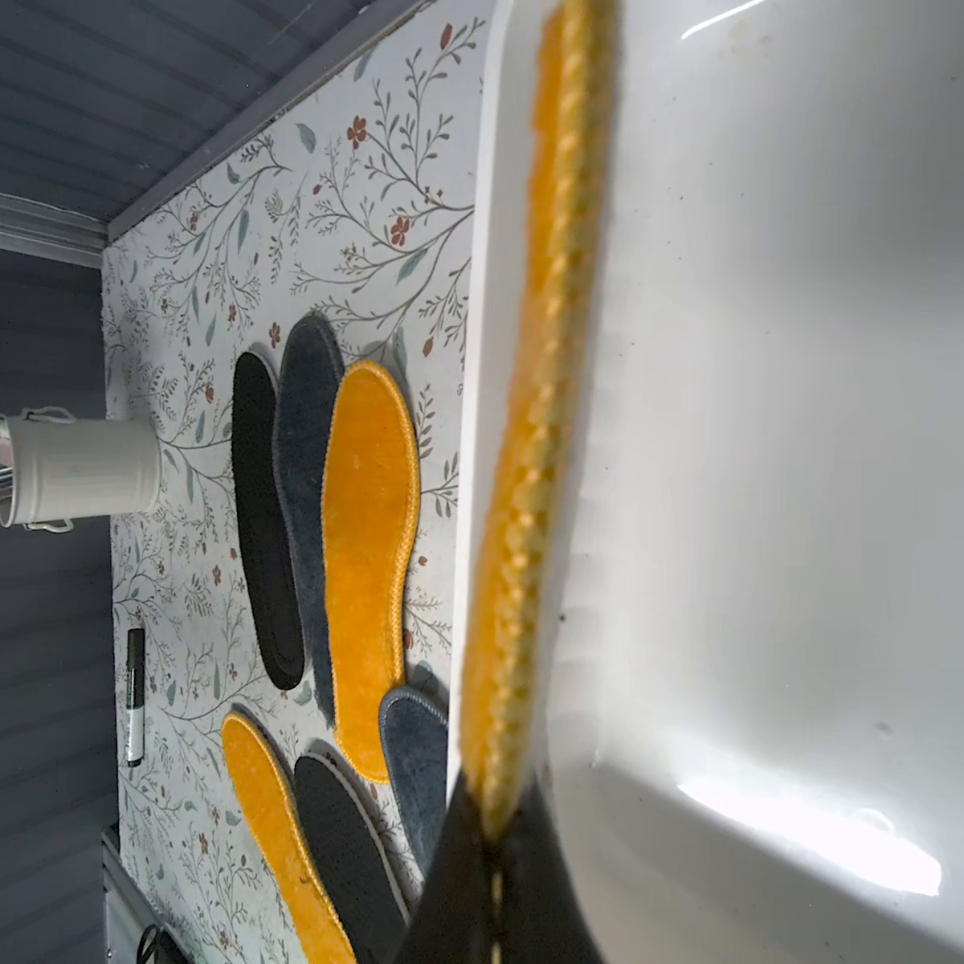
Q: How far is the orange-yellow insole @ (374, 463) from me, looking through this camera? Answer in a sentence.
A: The distance from the camera to the orange-yellow insole @ (374, 463) is 12.4 inches.
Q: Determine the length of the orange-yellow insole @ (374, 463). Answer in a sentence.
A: Along its longest axis, the orange-yellow insole @ (374, 463) measures 9.2 inches.
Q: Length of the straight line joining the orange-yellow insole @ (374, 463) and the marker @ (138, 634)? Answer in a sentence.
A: A string stretched from the orange-yellow insole @ (374, 463) to the marker @ (138, 634) would measure 18.2 inches.
